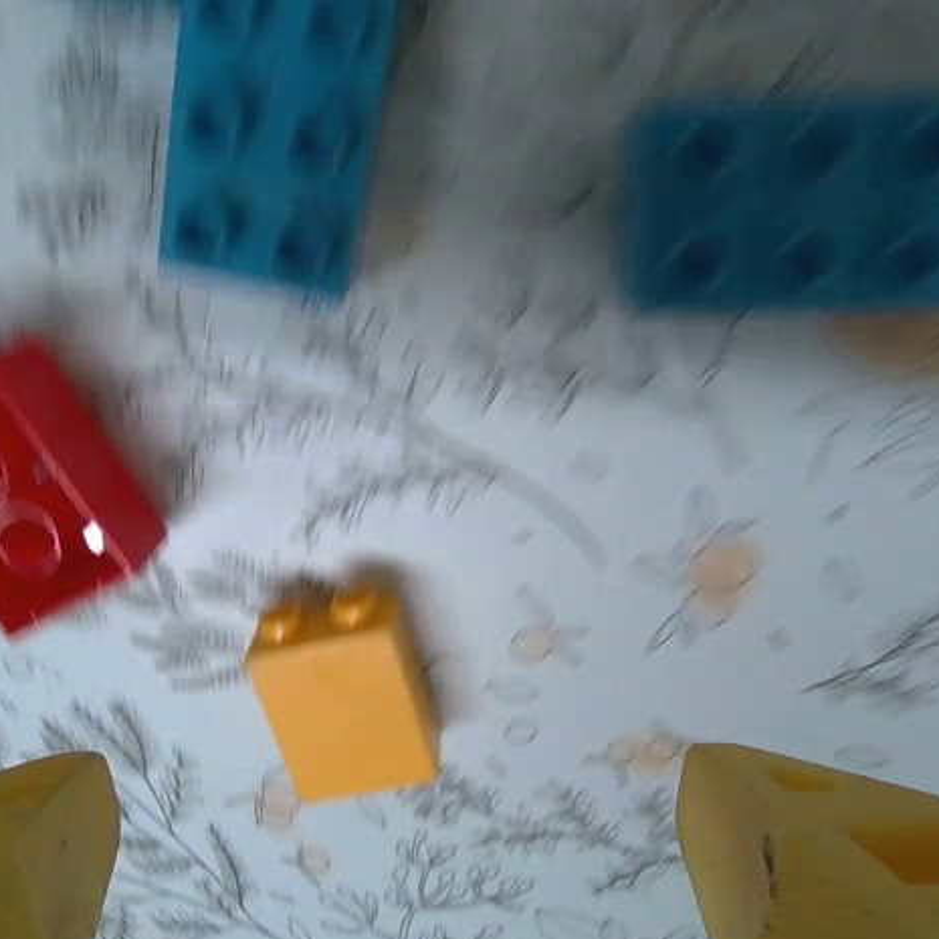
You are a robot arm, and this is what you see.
Straight-line check: does the single orange-yellow brick at <342, 691> lie within 3.1 centimeters of the fingertips?
[a] No [b] Yes
[a]
Is the single orange-yellow brick at <342, 691> sitting left or right of the red brick at <9, 485> in the photo?
[a] right [b] left
[a]
Should the gripper move up or down in the image if it needs to get away from the red brick at <9, 485>?
[a] up [b] down
[b]
